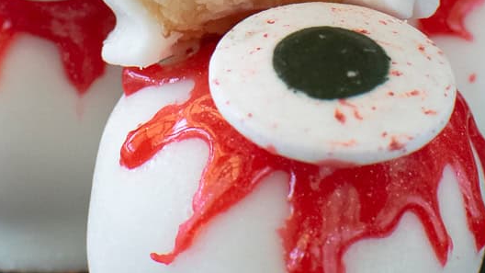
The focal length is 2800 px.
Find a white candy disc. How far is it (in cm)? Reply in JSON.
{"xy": [330, 84], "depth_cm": 24.7}
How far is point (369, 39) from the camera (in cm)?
25.2
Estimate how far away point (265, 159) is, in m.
0.25
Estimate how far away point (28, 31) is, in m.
0.28
